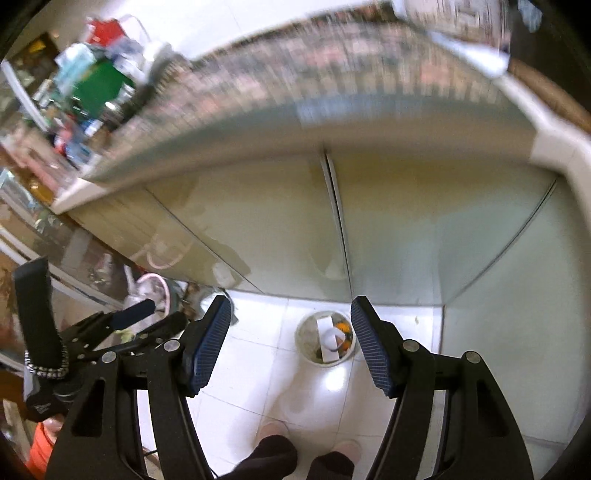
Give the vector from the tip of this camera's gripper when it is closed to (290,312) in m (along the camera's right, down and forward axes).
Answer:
(0.003, 0.231, 0.735)

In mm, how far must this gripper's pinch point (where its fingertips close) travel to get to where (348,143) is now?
134

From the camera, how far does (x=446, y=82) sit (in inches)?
5.22

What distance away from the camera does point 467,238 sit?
26.8 cm

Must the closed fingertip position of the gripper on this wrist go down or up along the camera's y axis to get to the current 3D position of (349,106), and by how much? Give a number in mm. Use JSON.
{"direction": "up", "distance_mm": 140}

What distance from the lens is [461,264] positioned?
0.35 m

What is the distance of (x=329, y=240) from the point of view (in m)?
0.37

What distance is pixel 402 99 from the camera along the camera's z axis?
0.432 feet

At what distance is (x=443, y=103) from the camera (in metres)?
0.12

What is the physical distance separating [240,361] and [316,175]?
2.733ft

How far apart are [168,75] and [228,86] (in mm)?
444

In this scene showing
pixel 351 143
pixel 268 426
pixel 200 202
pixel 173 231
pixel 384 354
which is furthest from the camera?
pixel 268 426

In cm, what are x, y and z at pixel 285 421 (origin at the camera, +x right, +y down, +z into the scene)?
(-1.4, 65.5, 65.1)

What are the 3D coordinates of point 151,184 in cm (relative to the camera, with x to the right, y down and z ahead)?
(-20.7, -8.9, 28.7)

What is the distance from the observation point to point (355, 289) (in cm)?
61.6

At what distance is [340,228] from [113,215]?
542 mm

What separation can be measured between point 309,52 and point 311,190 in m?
0.23

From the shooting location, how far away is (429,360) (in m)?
0.06

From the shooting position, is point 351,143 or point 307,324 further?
point 307,324

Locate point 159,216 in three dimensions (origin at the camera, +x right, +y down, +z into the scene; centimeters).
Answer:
(-26.5, -5.7, 40.7)

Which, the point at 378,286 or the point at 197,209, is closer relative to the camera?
the point at 197,209

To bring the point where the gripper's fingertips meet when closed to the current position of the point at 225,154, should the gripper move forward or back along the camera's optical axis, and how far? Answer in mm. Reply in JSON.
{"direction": "forward", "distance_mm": 74}

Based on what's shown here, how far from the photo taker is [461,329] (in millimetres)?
456

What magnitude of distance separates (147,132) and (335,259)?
1.357ft

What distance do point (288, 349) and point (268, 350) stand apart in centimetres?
8.2

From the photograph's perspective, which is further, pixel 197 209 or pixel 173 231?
pixel 173 231

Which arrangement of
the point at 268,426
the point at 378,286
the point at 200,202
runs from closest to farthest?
1. the point at 200,202
2. the point at 378,286
3. the point at 268,426
